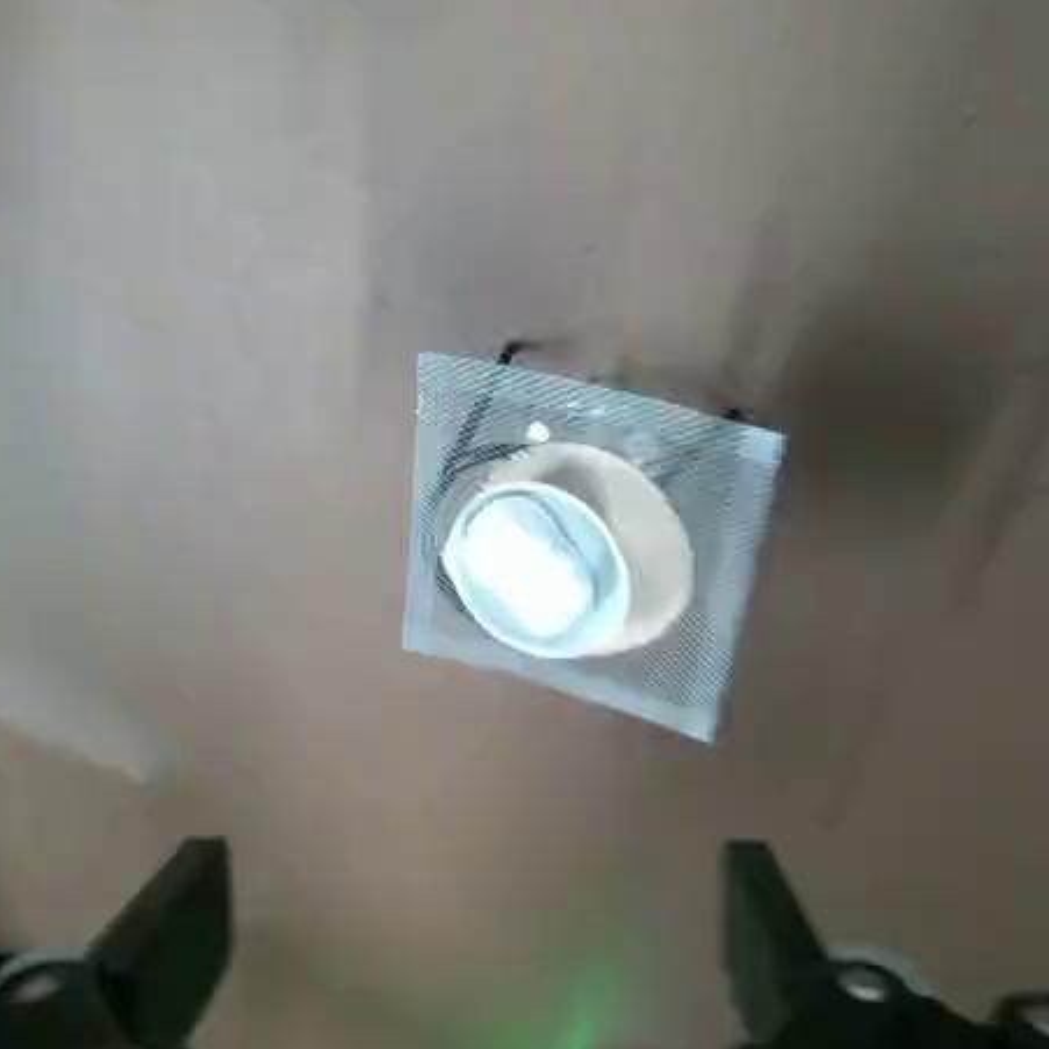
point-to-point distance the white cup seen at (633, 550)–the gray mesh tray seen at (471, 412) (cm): 7.6
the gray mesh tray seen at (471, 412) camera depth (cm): 32.1
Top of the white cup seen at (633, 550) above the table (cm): 14.6
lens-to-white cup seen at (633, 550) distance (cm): 31.8
